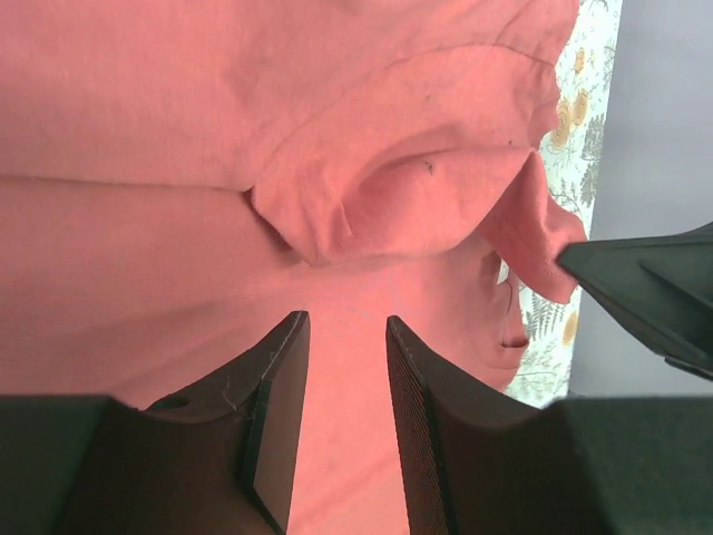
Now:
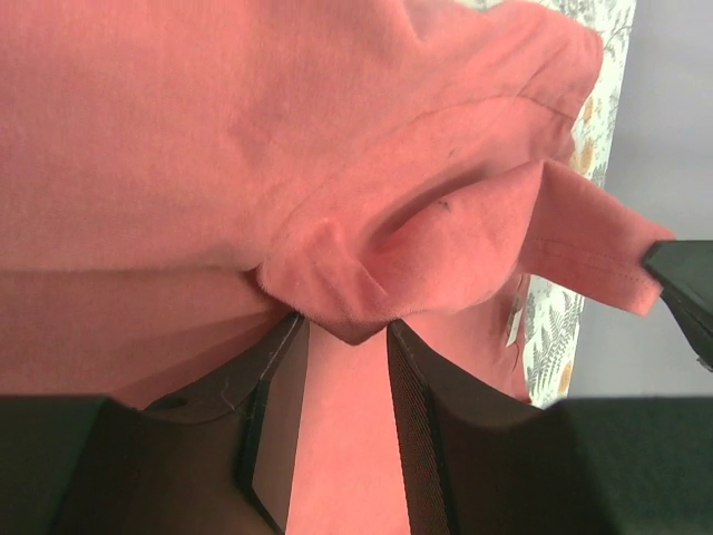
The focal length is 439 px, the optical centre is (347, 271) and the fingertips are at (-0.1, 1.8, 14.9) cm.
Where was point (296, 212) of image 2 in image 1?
[283, 145]
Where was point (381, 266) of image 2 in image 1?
[355, 207]
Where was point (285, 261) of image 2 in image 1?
[275, 188]
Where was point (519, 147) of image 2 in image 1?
[500, 94]
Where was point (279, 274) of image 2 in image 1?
[269, 198]
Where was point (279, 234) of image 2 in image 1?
[269, 163]
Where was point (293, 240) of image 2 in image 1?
[281, 169]
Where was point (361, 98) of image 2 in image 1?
[332, 44]
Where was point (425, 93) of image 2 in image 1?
[394, 40]
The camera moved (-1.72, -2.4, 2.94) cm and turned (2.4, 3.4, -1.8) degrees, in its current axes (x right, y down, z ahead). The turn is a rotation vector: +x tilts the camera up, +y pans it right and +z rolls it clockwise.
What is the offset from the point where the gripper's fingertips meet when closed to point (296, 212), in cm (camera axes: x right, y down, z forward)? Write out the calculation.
Match in image 1: (283, 145)
Lens distortion: small
With the camera's turn undone = (283, 145) rotated by (-2.4, -3.4, 1.8) degrees = (261, 161)
Parallax in y = 161 - 212 = -51 px
Pixels from centre = 161 - 271 = -110 px
Depth = (focal length * move down - pixels from centre * move ahead) / parallax = (439 * (-2.4) - (-110) * 2.94) / (-51) = (-1053.6 - (-323.4)) / (-51) = -730.2 / (-51) = 14.3 cm
Right of the camera = (x - centre x) * depth / focal length = (296 - 347) * 14.3 / 439 = -1.7 cm
Down from the camera = (y - centre y) * depth / focal length = (212 - 271) * 14.3 / 439 = -1.9 cm
From the fingertips = (right, down, depth) - fingertips = (-1.7, -1.9, 14.3) - (-0.1, 1.8, 14.9) = (-1.6, -3.7, -0.6) cm
Would the fingertips close on that exact spot? no
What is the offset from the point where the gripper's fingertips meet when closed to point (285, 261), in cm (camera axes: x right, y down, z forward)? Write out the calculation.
Match in image 1: (275, 188)
Lens distortion: small
With the camera's turn undone = (275, 188) rotated by (-2.4, -3.4, 1.8) degrees = (251, 203)
Parallax in y = 203 - 261 = -58 px
Pixels from centre = 203 - 271 = -68 px
Depth = (focal length * move down - pixels from centre * move ahead) / parallax = (439 * (-2.4) - (-68) * 2.94) / (-58) = (-1053.6 - (-199.92)) / (-58) = -853.68 / (-58) = 14.7 cm
Right of the camera = (x - centre x) * depth / focal length = (285 - 347) * 14.7 / 439 = -2.1 cm
Down from the camera = (y - centre y) * depth / focal length = (261 - 271) * 14.7 / 439 = -0.3 cm
From the fingertips = (right, down, depth) - fingertips = (-2.1, -0.3, 14.7) - (-0.1, 1.8, 14.9) = (-2.0, -2.1, -0.2) cm
Would the fingertips close on that exact spot? maybe
